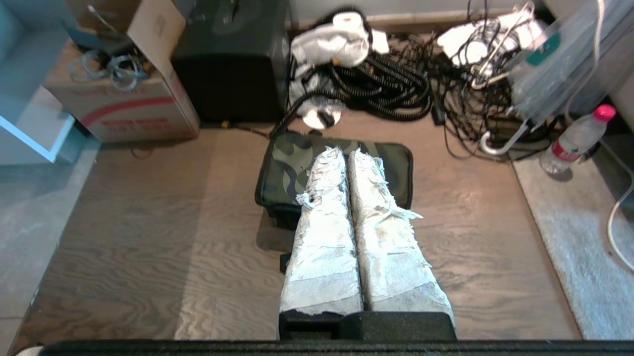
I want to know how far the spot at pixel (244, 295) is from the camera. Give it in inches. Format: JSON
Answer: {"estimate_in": 28.1}
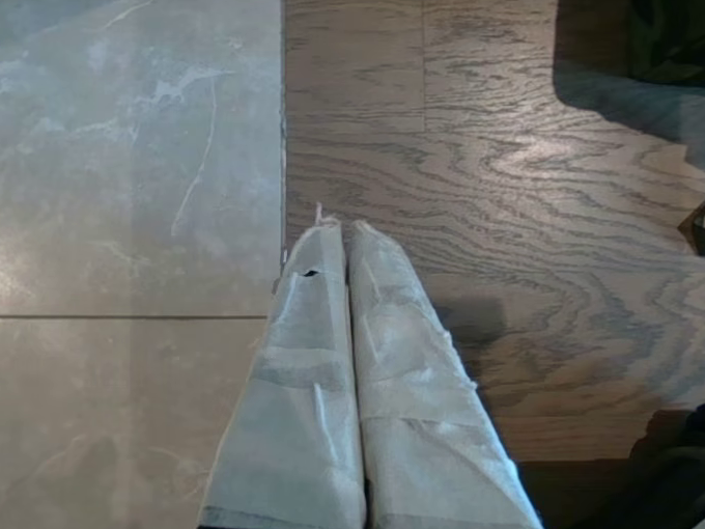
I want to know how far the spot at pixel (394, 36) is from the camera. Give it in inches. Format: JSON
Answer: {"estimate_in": 24.7}
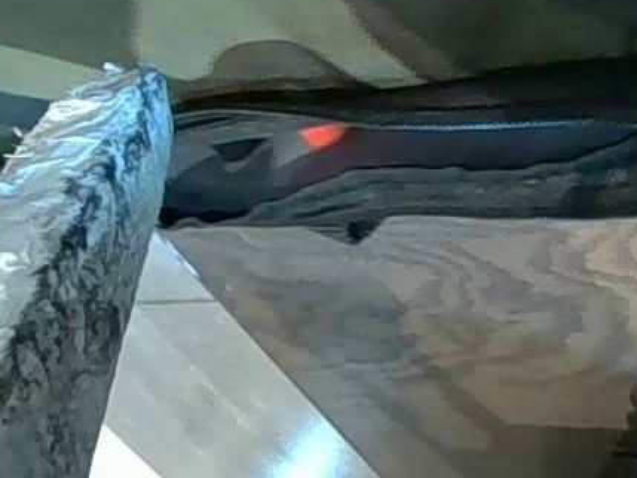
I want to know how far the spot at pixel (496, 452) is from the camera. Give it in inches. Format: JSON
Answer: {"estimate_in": 26.4}
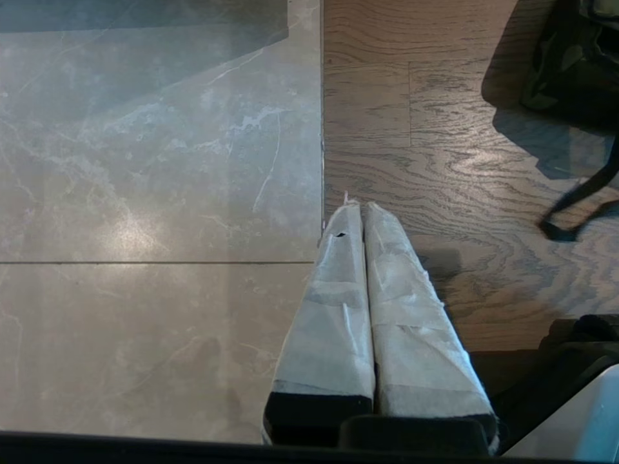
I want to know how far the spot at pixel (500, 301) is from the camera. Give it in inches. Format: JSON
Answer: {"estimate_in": 23.2}
